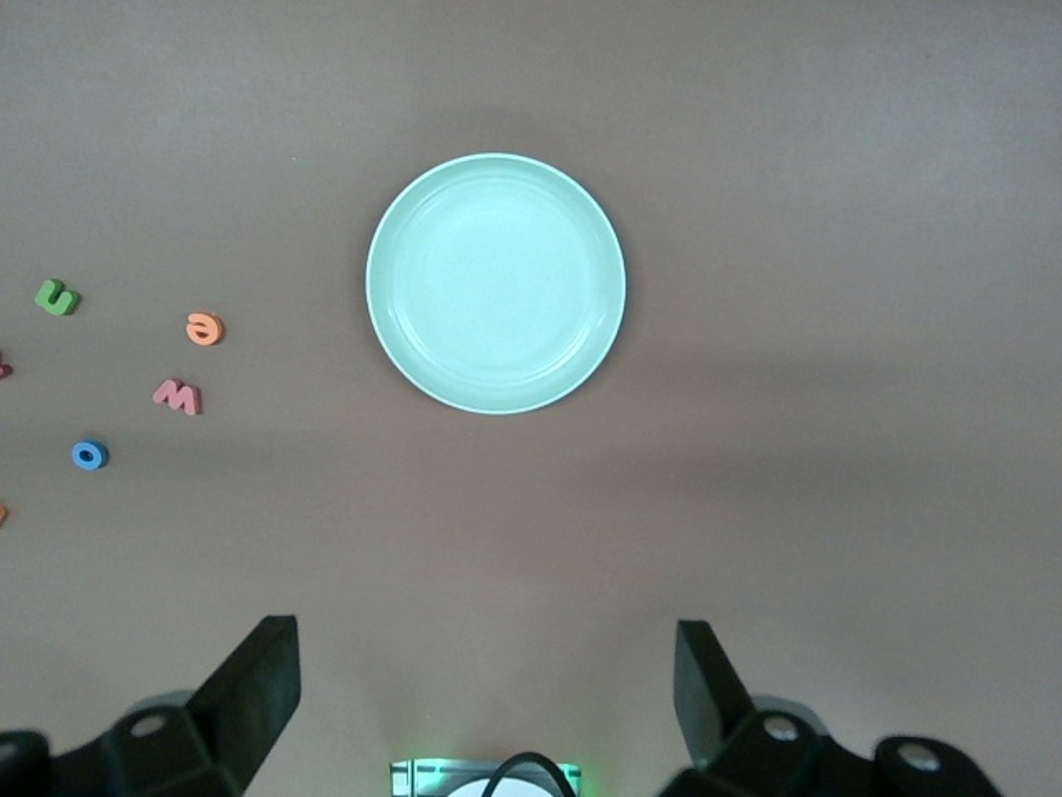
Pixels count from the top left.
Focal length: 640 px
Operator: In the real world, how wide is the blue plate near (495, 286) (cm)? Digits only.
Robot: 19.7
